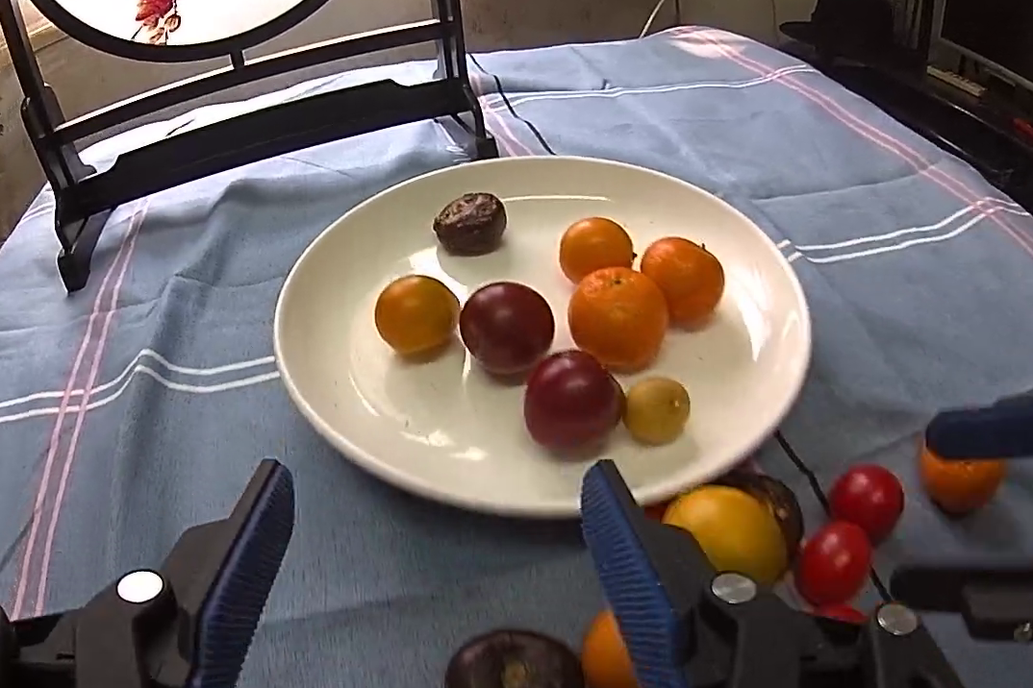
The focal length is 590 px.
> Would nudging the camera rightward bring the white plate seen at <780, 308> closer to the middle of the view?
yes
> After rotating the photo 90 degrees counterclockwise, is the wrinkled dark fruit seen at <470, 223> higher or lower than the small yellowish fruit seen at <655, 410>?
lower
> If you cropped rows off the top of the photo one at a time, which of the small yellowish fruit seen at <655, 410> or the wrinkled dark fruit seen at <470, 223> would disappear first?
the wrinkled dark fruit
> Suppose the smaller orange-yellow fruit seen at <415, 313> slid a tiny bit right within the picture. Would its on-screen distance from the small yellowish fruit seen at <655, 410> grow?
no
> Does `assert z(the wrinkled dark fruit seen at <470, 223>) >= z(the small yellowish fruit seen at <655, 410>)` pass, with z the distance along the camera's optical axis?
yes
